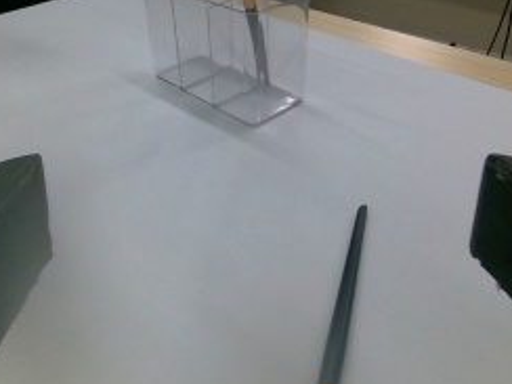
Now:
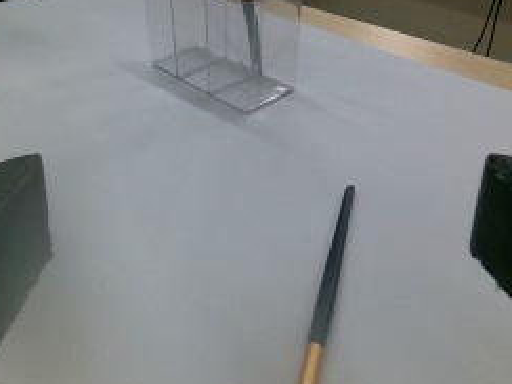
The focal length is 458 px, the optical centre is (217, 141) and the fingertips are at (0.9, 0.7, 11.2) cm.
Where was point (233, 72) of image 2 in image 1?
[239, 83]
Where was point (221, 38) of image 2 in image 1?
[226, 48]
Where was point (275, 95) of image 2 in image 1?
[283, 106]
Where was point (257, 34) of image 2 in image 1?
[262, 44]
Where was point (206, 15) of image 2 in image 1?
[209, 25]
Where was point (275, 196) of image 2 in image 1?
[282, 214]
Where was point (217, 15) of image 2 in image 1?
[221, 25]
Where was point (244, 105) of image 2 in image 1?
[250, 118]
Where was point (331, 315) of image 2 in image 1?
[349, 320]
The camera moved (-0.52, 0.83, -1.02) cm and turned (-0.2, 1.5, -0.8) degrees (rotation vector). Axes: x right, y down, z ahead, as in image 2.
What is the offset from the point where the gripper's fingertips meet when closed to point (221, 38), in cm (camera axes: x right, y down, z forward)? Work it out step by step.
Same point in image 1: (226, 48)
Lens distortion: small
Without the rotation = (226, 48) rotated by (0.2, -1.5, 0.8) degrees = (215, 46)
Parallax in y = 46 - 38 = 8 px, too small to triangulate
Depth ≈ 32.6 cm
Right of the camera = (x - centre x) · depth / focal length = (221 - 217) · 32.6 / 458 = 0.3 cm
Down from the camera = (y - centre y) · depth / focal length = (38 - 141) · 32.6 / 458 = -7.3 cm
From the fingertips = (right, down, depth) - fingertips = (0.3, -7.3, 32.6) - (0.9, 0.7, 11.2) = (-0.6, -8.0, 21.4) cm
Between the fingers? no
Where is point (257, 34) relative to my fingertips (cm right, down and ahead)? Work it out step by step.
Same point in image 1: (262, 44)
Lens distortion: small
Without the rotation = (262, 44) rotated by (0.2, -1.5, 0.8) degrees = (251, 43)
Parallax in y = 43 - 34 = 9 px, too small to triangulate
Depth ≈ 31.1 cm
Right of the camera = (x - centre x) · depth / focal length = (257 - 217) · 31.1 / 458 = 2.7 cm
Down from the camera = (y - centre y) · depth / focal length = (34 - 141) · 31.1 / 458 = -7.3 cm
From the fingertips = (right, down, depth) - fingertips = (2.7, -7.3, 31.1) - (0.9, 0.7, 11.2) = (1.8, -8.0, 19.9) cm
Between the fingers? no
